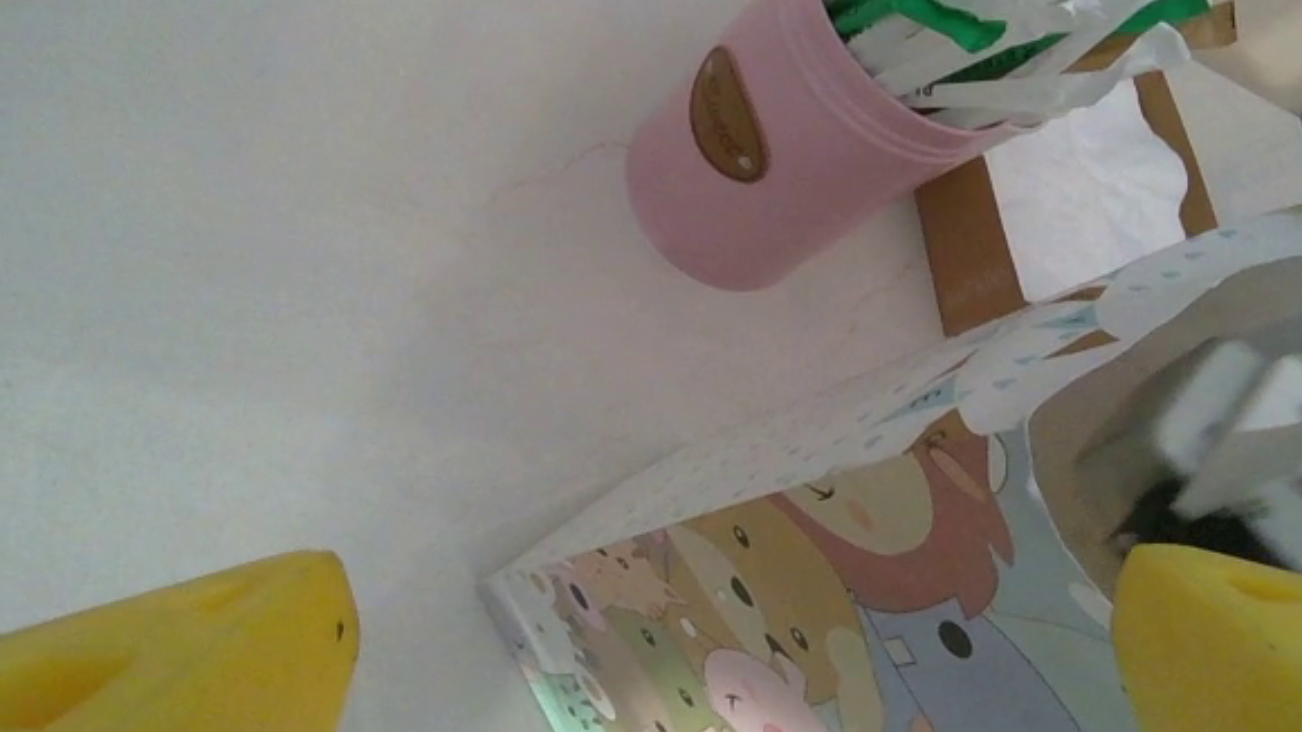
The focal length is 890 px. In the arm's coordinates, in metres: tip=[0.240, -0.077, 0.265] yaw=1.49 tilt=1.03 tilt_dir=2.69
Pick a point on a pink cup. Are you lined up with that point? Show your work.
Pink cup: pixel (786, 147)
Where the gripper would land, going straight down: (340, 678)
Offset right in the image ≈ 0.109 m
Offset up in the image ≈ 0.180 m
Image right, in the arm's axes = (cos(yaw), sin(yaw)) = (cos(1.49), sin(1.49)) = (0.081, 0.997)
Image up, in the arm's axes = (-sin(yaw), cos(yaw)) = (-0.997, 0.081)
Move = offset right × image right + offset up × image up = 0.109 × (0.081, 0.997) + 0.180 × (-0.997, 0.081) = (-0.171, 0.123) m
Target = tip + move = (0.240, -0.077) + (-0.171, 0.123) = (0.069, 0.046) m
Length of the move = √((-0.171)² + 0.123²) = 0.211 m
Lined up (within 0.02 m)? 0.211 ≥ 0.02, so no
